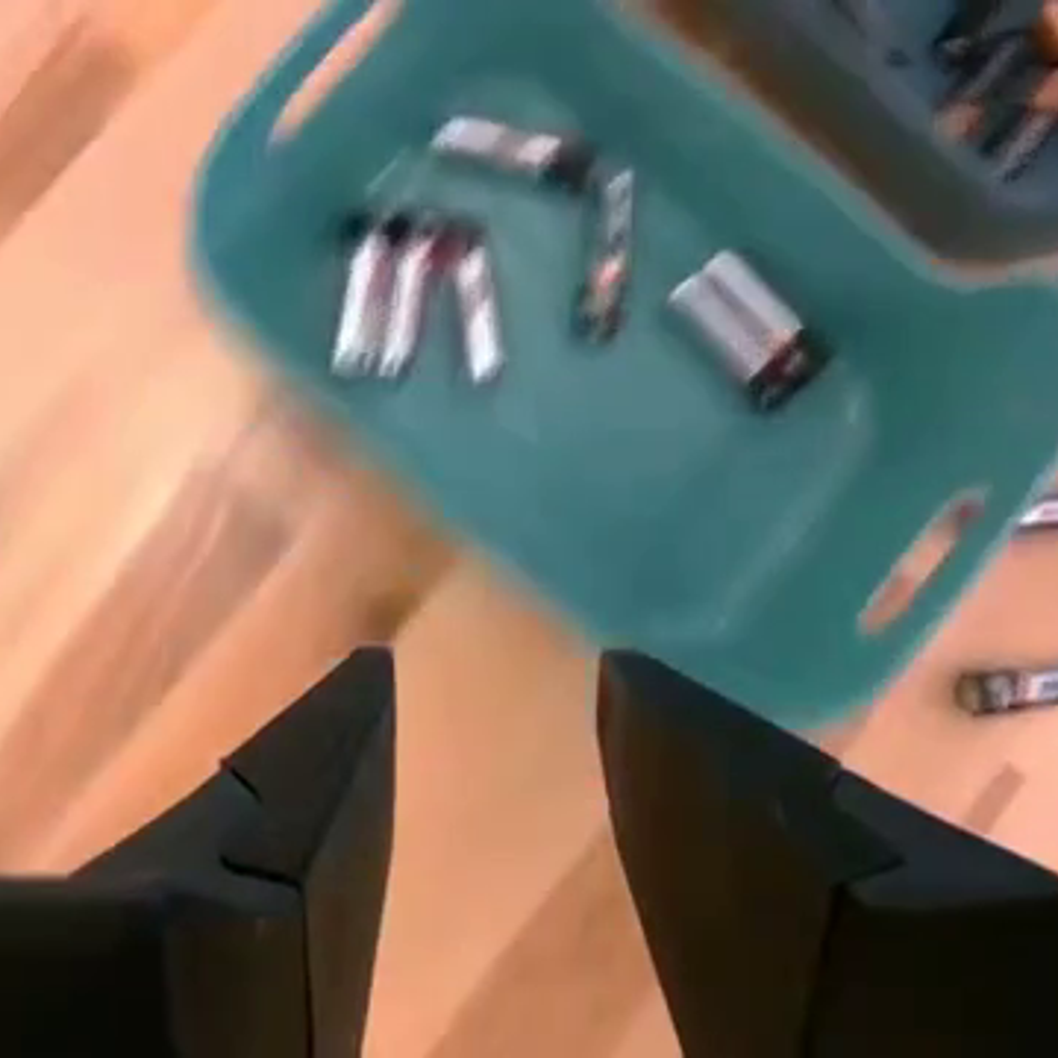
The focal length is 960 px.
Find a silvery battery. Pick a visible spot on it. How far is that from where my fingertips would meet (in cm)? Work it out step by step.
Where the fingertips would meet: at (493, 705), depth ≈ 11.0 cm
Silvery battery: at (609, 263), depth ≈ 29.4 cm
Forward = object depth − fingertip depth = 29.4 − 11.0 = 18.4 cm
Right of the fingertips ≈ 5.3 cm
Down from the fingertips ≈ -10.4 cm
Straight-line distance = √(forward² + right² + down²) = √(18.4² + 5.3² + (-10.4)²) = 21.8 cm
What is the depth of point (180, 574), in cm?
29.6
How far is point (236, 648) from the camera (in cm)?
29.6
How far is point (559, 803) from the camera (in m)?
0.299
